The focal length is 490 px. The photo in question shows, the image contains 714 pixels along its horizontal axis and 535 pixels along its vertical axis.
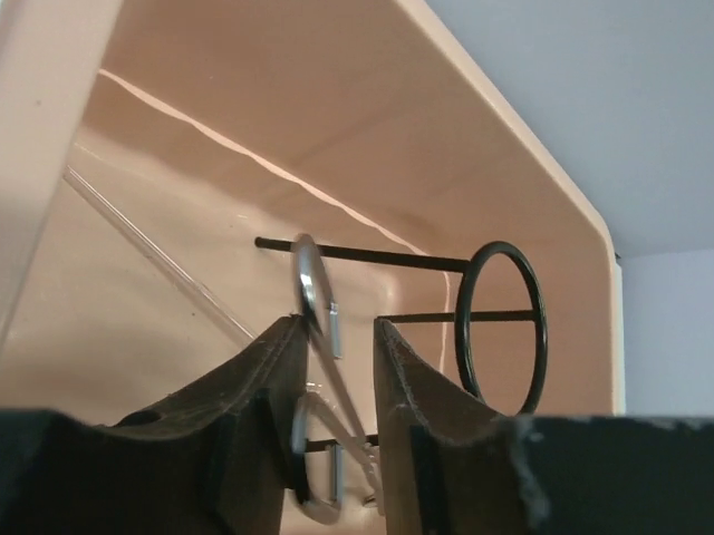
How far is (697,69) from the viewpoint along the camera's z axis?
1.458ft

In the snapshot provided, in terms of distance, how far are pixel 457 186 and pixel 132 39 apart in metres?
0.145

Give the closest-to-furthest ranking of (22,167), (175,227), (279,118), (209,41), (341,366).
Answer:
1. (22,167)
2. (209,41)
3. (279,118)
4. (175,227)
5. (341,366)

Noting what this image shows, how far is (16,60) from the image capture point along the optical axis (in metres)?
0.088

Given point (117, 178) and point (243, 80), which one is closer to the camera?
point (243, 80)

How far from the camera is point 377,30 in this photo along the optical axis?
153 mm

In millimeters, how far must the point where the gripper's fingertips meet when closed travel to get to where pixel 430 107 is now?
91

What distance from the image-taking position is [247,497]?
0.249ft

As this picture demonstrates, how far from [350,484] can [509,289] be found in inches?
5.97

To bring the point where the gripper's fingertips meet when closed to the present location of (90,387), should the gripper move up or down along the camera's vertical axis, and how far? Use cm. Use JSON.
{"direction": "down", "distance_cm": 3.1}

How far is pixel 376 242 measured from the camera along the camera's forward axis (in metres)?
0.288

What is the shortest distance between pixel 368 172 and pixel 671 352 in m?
0.806

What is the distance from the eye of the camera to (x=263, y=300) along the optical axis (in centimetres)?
26.6

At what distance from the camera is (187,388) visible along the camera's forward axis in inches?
3.49

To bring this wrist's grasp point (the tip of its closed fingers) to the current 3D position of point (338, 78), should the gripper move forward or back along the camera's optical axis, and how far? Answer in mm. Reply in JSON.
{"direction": "forward", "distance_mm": 25}

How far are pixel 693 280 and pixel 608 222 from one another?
0.201 m

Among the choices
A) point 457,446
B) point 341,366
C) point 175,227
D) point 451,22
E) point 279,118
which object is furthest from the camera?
point 451,22

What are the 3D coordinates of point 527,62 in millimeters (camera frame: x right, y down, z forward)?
(162, -195, 461)

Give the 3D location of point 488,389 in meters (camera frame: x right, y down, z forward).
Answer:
(0.076, 0.071, 0.281)

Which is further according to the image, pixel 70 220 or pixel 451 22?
pixel 451 22

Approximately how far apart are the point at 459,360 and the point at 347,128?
10.3 centimetres

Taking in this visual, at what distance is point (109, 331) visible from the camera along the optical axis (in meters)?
0.205

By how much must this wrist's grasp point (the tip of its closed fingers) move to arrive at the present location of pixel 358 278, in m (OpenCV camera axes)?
(0.007, -0.011, 0.174)

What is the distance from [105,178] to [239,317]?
3.62 inches

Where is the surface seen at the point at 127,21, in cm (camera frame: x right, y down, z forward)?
(-7.6, -8.1, 15.8)

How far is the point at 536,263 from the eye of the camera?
0.278 m

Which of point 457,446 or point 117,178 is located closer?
point 457,446
